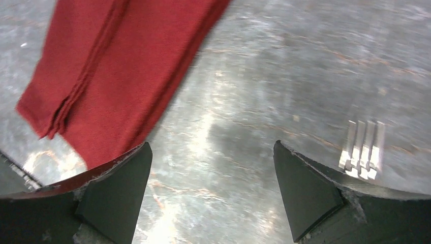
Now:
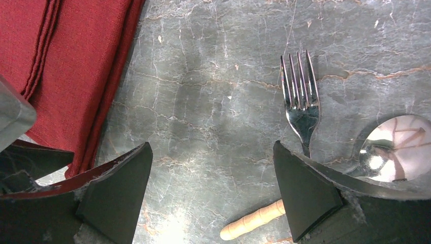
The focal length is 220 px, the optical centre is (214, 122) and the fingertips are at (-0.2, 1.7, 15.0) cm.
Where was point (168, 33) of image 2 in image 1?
[229, 69]
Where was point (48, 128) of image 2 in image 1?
[86, 136]
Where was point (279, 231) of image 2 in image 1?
out of view
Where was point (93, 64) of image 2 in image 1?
[146, 83]
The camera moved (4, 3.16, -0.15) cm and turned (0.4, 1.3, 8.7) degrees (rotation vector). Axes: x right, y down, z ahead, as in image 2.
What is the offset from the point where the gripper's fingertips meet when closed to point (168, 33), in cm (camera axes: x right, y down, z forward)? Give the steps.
Same point in image 1: (229, 69)
Lens distortion: small
Without the rotation = (229, 69) rotated by (-0.4, -1.3, -8.7) degrees = (216, 69)
Disparity in x = 216 - 168 = 48 px
Pixels from centre = 216 - 214 = 2 px
Depth = (focal length * move right - pixels from centre * move ahead) / disparity = (220 * 4 - 2 * (-0.15)) / 48 = (880 - (-0.3)) / 48 = 880.3 / 48 = 18.3 cm
Right of the camera = (x - centre x) * depth / focal length = (168 - 214) * 18.3 / 220 = -3.8 cm
Down from the camera = (y - centre y) * depth / focal length = (33 - 122) * 18.3 / 220 = -7.4 cm
Offset = (right, down, depth) - fingertips = (-3.8, -7.4, 18.3) - (-0.2, 1.7, 15.0) = (-3.6, -9.1, 3.3) cm
Between the fingers? no
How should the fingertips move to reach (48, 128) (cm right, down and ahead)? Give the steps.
Same point in image 1: (86, 136)
Lens distortion: small
Without the rotation = (86, 136) rotated by (-0.4, -1.3, -8.7) degrees = (83, 158)
Disparity in x = 83 - 48 = 35 px
Pixels from centre = 83 - 214 = -131 px
Depth = (focal length * move right - pixels from centre * move ahead) / disparity = (220 * 4 - (-131) * (-0.15)) / 35 = (880 - 19.65) / 35 = 860.35 / 35 = 24.6 cm
Right of the camera ~ -18.8 cm
Down from the camera ~ 0.7 cm
Offset = (right, down, depth) - fingertips = (-18.8, 0.7, 24.6) - (-0.2, 1.7, 15.0) = (-18.6, -1.0, 9.6) cm
Between the fingers? no
